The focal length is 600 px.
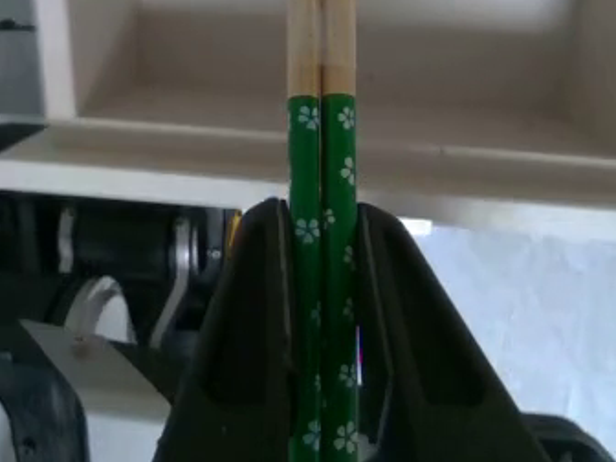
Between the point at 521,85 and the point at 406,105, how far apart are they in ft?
0.29

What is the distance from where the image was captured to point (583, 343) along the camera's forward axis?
3.067ft

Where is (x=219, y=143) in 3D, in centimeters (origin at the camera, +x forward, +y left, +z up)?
(34.7, 5.3, 5.1)

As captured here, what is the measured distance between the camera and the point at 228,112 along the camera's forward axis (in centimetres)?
42.6

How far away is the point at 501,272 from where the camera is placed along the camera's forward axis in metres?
0.89

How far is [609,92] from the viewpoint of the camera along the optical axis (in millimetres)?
378

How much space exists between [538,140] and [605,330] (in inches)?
25.12

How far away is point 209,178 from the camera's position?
0.33 metres

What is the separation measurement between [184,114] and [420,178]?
0.17 metres

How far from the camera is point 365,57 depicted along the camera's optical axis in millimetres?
473

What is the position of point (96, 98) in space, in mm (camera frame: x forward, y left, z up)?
(385, 139, 87)

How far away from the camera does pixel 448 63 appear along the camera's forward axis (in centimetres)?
47.1

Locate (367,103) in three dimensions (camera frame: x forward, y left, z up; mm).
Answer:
(485, -47, 102)

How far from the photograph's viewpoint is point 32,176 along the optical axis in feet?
1.08

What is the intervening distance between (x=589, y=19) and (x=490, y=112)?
0.297 ft

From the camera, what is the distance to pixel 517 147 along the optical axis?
0.38m

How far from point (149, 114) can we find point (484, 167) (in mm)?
215
